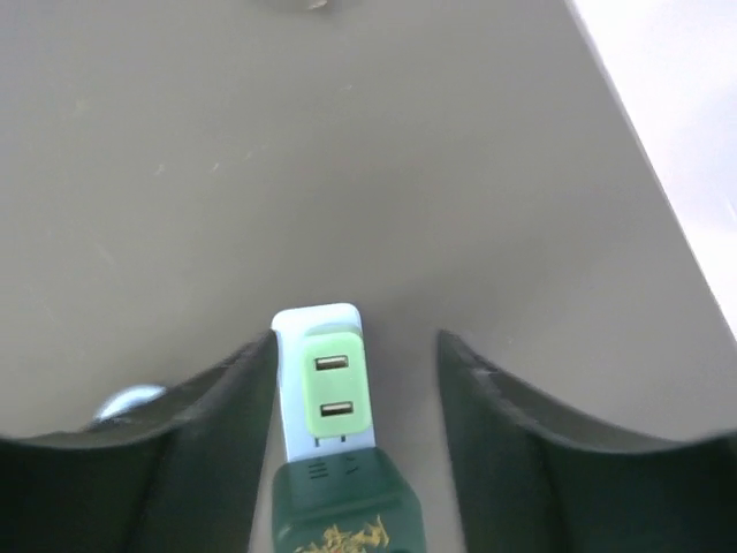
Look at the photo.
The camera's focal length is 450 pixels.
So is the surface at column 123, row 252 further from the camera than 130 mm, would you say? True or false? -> true
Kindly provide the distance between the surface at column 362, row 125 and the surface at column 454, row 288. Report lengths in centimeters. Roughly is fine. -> 11 cm
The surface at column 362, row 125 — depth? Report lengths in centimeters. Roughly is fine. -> 26 cm
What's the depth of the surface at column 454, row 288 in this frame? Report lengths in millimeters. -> 268 mm
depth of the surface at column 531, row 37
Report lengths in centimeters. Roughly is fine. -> 29 cm
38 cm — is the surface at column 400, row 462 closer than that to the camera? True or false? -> true
